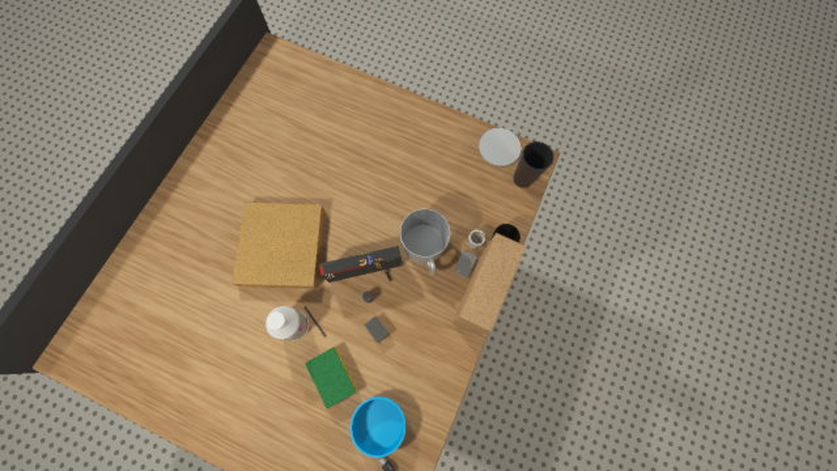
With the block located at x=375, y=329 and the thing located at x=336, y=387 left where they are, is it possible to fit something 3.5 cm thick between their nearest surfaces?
yes
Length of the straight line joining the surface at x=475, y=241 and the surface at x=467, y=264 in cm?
approximately 5.8 cm
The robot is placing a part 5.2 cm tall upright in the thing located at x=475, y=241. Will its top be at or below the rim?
no
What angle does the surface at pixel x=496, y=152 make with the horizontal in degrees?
approximately 0 degrees
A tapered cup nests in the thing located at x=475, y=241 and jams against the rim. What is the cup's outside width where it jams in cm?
approximately 2.8 cm
